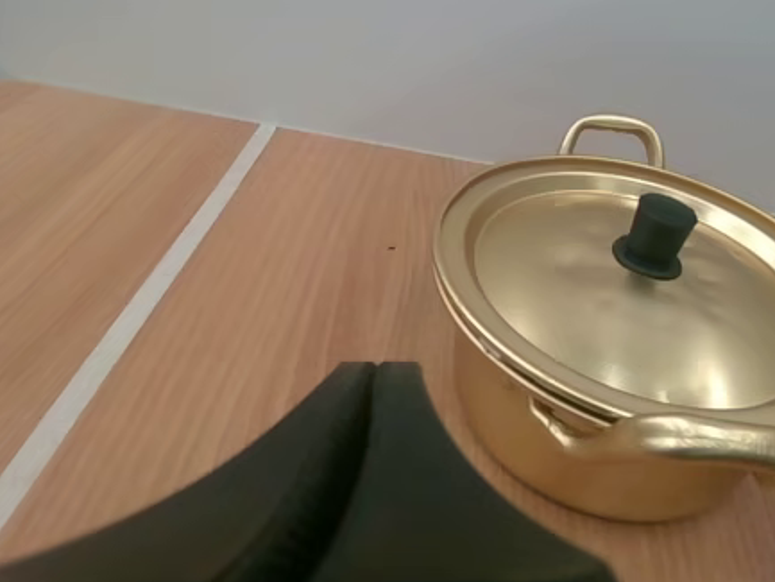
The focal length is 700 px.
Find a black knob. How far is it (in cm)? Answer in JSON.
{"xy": [664, 219], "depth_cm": 25.5}
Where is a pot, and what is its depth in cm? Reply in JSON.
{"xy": [661, 342], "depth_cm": 23.6}
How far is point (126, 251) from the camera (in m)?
0.348
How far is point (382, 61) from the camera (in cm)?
45.2
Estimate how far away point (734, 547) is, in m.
0.257
